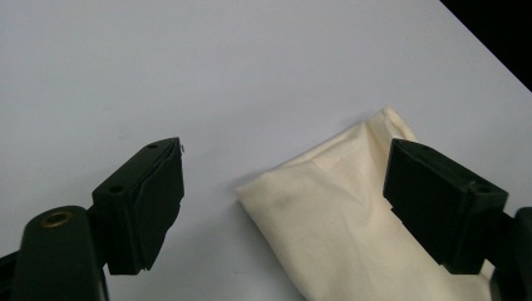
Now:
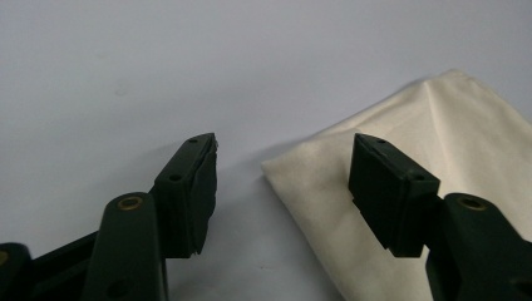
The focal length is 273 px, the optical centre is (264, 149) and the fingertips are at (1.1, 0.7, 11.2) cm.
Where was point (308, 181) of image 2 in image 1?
[270, 201]
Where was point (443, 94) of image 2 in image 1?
[376, 132]
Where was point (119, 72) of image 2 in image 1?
[121, 119]
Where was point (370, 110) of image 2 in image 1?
[324, 145]
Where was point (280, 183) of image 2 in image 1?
[250, 205]
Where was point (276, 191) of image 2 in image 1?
[247, 211]
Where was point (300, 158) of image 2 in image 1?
[265, 184]
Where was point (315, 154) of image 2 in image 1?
[278, 181]
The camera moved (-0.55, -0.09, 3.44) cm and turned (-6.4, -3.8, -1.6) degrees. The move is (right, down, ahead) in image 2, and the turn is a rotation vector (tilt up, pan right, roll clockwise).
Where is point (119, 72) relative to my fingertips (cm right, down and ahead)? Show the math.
In image 1: (121, 119)
Lens distortion: small
With the camera's turn undone = (121, 119) rotated by (6.4, 3.8, 1.6) degrees = (142, 85)
Parallax in x = 142 - 119 = 23 px
Pixels from centre = 142 - 264 = -122 px
Depth = (focal length · move right - pixels from centre · move ahead) / parallax = (273 · (-0.55) - (-122) · 3.44) / 23 = (-150.15 - (-419.68)) / 23 = 269.53 / 23 = 11.7 cm
Right of the camera = (x - centre x) · depth / focal length = (119 - 264) · 11.7 / 273 = -6.2 cm
Down from the camera = (y - centre y) · depth / focal length = (72 - 149) · 11.7 / 273 = -3.3 cm
From the fingertips = (right, down, depth) - fingertips = (-6.2, -3.3, 11.7) - (1.1, 0.7, 11.2) = (-7.3, -4.0, 0.5) cm
Is that point where the fingertips would close? no
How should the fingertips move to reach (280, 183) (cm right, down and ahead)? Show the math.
In image 1: (250, 205)
Lens distortion: small
With the camera's turn undone = (250, 205) rotated by (6.4, 3.8, 1.6) degrees = (267, 174)
Parallax in x = 267 - 280 = -13 px
Pixels from centre = 267 - 264 = 3 px
Depth = (focal length · move right - pixels from centre · move ahead) / parallax = (273 · (-0.55) - 3 · 3.44) / (-13) = (-150.15 - 10.32) / (-13) = -160.47 / (-13) = 12.3 cm
Right of the camera = (x - centre x) · depth / focal length = (280 - 264) · 12.3 / 273 = 0.7 cm
Down from the camera = (y - centre y) · depth / focal length = (183 - 149) · 12.3 / 273 = 1.5 cm
From the fingertips = (right, down, depth) - fingertips = (0.7, 1.5, 12.3) - (1.1, 0.7, 11.2) = (-0.4, 0.8, 1.1) cm
Is that point where the fingertips would close? maybe
